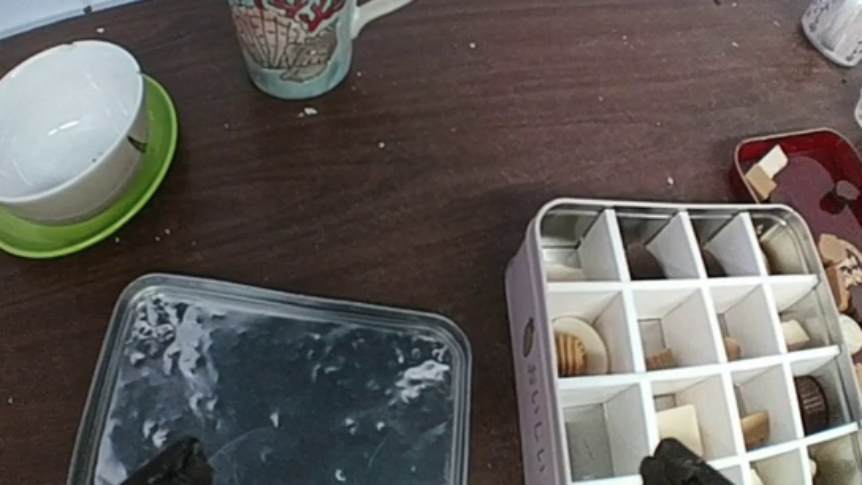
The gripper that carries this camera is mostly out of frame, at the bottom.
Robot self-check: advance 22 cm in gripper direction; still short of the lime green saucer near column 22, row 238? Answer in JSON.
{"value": false}
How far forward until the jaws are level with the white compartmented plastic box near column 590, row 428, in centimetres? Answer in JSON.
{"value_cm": 11.3}
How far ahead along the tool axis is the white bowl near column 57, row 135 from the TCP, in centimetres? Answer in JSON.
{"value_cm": 20.9}
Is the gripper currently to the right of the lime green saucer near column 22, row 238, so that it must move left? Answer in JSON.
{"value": true}
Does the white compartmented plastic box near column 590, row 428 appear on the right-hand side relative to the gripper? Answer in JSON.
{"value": true}
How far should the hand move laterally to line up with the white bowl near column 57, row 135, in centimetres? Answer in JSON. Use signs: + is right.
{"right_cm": -23.5}
